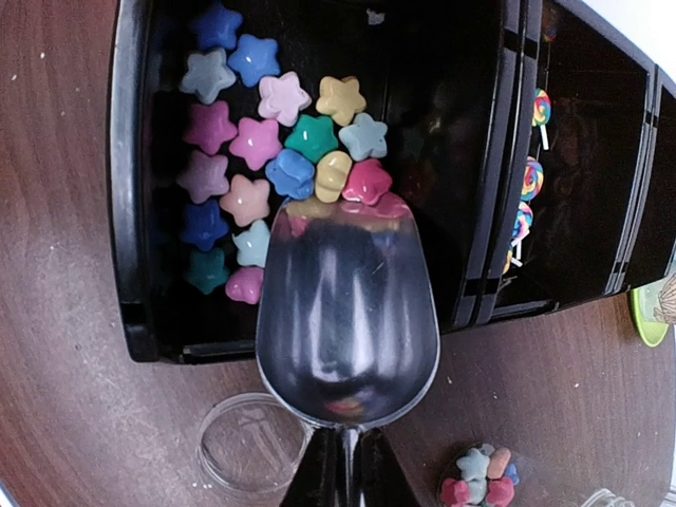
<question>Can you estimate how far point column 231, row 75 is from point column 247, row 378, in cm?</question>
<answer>I get 14.5cm.</answer>
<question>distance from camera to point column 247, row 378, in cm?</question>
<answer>17.3cm, roughly.</answer>
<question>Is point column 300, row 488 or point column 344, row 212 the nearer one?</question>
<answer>Point column 300, row 488, I think.</answer>
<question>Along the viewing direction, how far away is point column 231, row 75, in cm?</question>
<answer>It's about 13.3cm away.</answer>
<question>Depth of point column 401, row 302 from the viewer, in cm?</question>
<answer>12.3cm or so.</answer>
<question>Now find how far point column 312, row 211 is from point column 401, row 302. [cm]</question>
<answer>Just about 5.5cm.</answer>
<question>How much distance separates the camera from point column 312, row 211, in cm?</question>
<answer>Maybe 15.1cm.</answer>
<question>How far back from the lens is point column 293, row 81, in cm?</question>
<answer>Close to 14.3cm.</answer>
